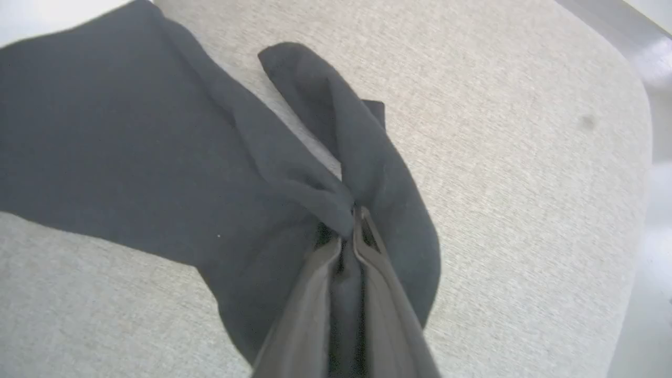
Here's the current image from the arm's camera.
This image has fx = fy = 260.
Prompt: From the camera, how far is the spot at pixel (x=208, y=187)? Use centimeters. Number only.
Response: 15.0

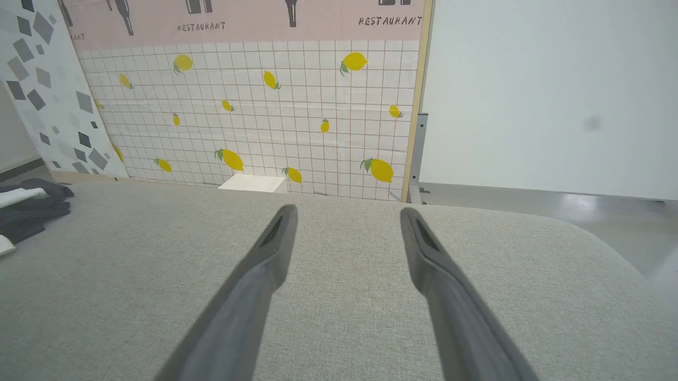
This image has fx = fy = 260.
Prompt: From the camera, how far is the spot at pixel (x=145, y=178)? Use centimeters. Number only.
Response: 120.0

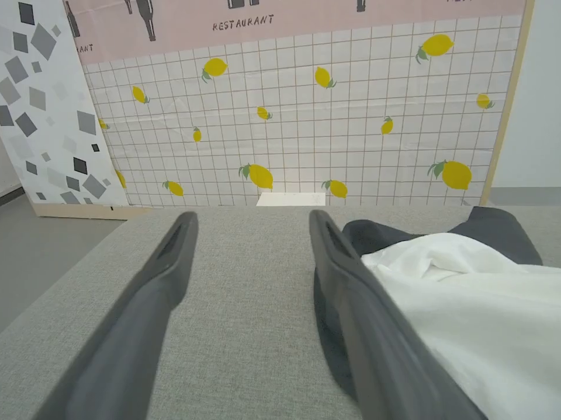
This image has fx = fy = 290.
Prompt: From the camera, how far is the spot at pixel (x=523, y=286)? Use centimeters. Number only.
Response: 25.6

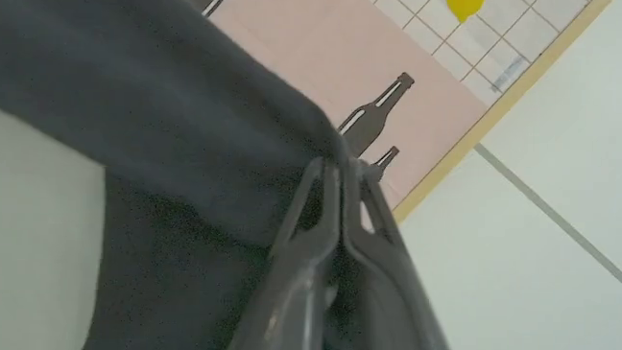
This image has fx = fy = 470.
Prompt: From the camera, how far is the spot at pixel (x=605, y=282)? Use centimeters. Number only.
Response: 79.4

